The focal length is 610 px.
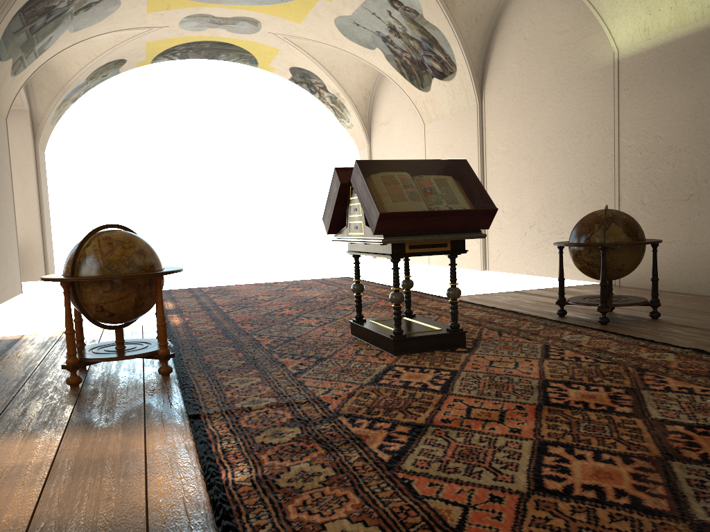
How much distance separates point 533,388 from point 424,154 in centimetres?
1446

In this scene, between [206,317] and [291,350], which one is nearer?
[291,350]

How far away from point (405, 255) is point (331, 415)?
7.23 feet

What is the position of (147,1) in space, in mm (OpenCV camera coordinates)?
(-5276, -7032, 15618)

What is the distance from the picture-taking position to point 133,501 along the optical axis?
3.09 m

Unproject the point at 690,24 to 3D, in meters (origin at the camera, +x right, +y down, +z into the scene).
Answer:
(5.16, -3.90, 9.45)

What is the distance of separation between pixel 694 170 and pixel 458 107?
25.3 feet

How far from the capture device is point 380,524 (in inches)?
106

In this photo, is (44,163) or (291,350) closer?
(291,350)

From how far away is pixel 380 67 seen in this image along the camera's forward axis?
18297 millimetres

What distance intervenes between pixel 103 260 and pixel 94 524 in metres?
3.12

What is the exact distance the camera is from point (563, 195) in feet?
41.7

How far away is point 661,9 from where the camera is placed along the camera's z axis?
9796 millimetres

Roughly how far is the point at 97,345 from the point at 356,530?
4388mm

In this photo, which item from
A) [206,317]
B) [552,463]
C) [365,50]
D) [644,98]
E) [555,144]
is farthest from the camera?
[365,50]

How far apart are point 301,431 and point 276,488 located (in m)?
0.87

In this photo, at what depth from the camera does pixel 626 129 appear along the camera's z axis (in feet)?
35.5

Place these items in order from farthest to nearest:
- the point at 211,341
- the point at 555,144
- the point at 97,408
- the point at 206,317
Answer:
the point at 555,144 → the point at 206,317 → the point at 211,341 → the point at 97,408

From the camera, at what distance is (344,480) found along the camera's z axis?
3.17 meters

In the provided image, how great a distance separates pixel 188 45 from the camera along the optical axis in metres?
20.3

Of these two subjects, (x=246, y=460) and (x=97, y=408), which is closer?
(x=246, y=460)

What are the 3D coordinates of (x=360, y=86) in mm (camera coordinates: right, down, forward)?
(207, -6747, 21578)

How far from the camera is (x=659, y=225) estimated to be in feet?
33.8
